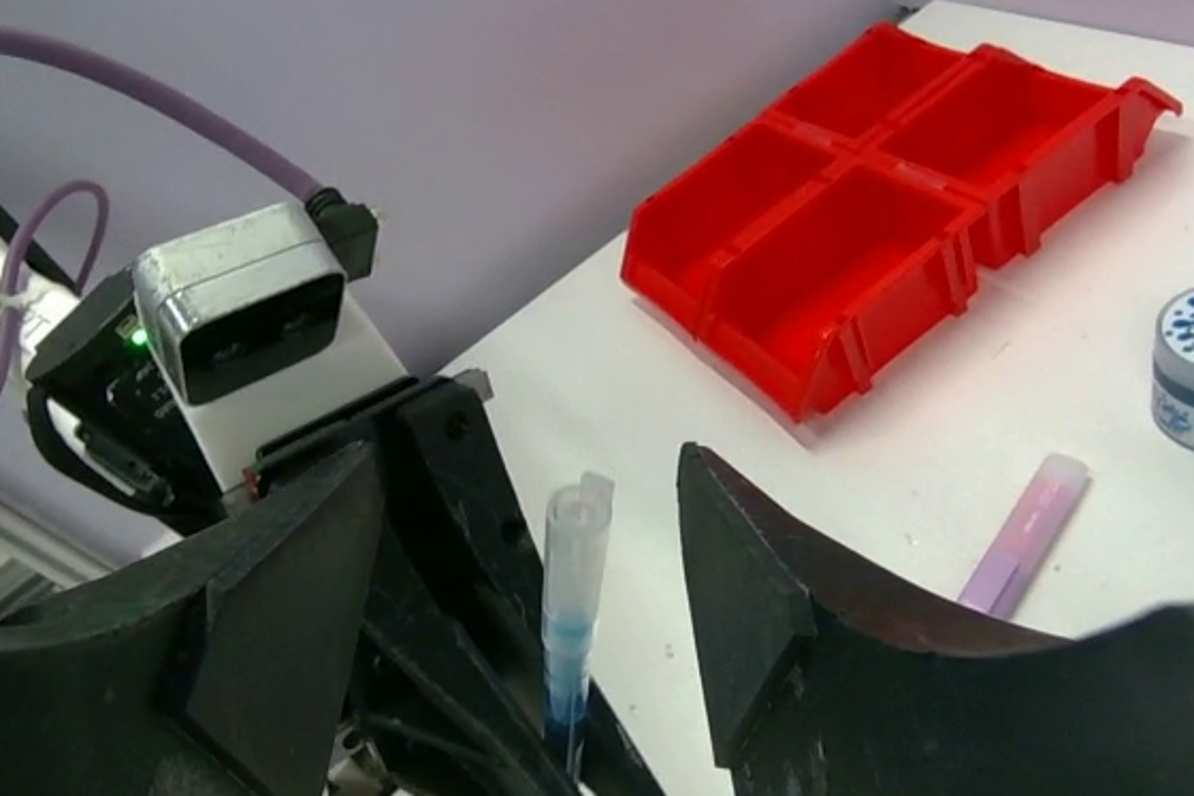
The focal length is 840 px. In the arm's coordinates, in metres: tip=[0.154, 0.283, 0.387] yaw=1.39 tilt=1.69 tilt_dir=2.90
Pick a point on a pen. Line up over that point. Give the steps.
Pen: pixel (574, 598)
Spot straight below the gripper: below the image
Error right in the image ~ -0.005 m
Error up in the image ~ -0.009 m (measured parallel to the ground, though from here the point appears above the landing spot)
Image right, in the arm's axes = (cos(yaw), sin(yaw)) = (cos(1.39), sin(1.39)) = (0.180, 0.984)
Image up, in the arm's axes = (-sin(yaw), cos(yaw)) = (-0.984, 0.180)
Move = error right * image right + error up * image up = -0.005 * (0.180, 0.984) + (-0.009) * (-0.984, 0.180) = (0.008, -0.007) m
New position = tip + move = (0.154, 0.283) + (0.008, -0.007) = (0.162, 0.276) m
Distance to move = sqrt(0.008**2 + (-0.007)**2) = 0.011 m
Lined up already (within 0.02 m)? 0.011 < 0.02, so yes
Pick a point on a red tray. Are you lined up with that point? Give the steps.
Red tray: pixel (828, 353)
Spot straight below the gripper: below the image
Error right in the image ~ 0.048 m
Error up in the image ~ 0.298 m
Image right, in the arm's axes = (cos(yaw), sin(yaw)) = (cos(1.39), sin(1.39)) = (0.180, 0.984)
Image up, in the arm's axes = (-sin(yaw), cos(yaw)) = (-0.984, 0.180)
Move = error right * image right + error up * image up = 0.048 * (0.180, 0.984) + 0.298 * (-0.984, 0.180) = (-0.285, 0.101) m
New position = tip + move = (0.154, 0.283) + (-0.285, 0.101) = (-0.131, 0.384) m
Distance to move = sqrt((-0.285)**2 + 0.101**2) = 0.302 m
Lined up (within 0.02 m)? 0.302 >= 0.02, so no
